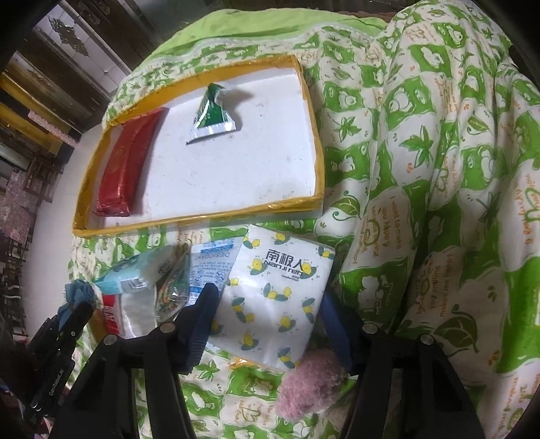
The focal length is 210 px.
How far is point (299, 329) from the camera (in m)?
0.09
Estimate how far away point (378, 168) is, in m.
0.12
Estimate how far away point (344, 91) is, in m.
0.17
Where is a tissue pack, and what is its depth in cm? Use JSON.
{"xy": [280, 297], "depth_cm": 10.1}
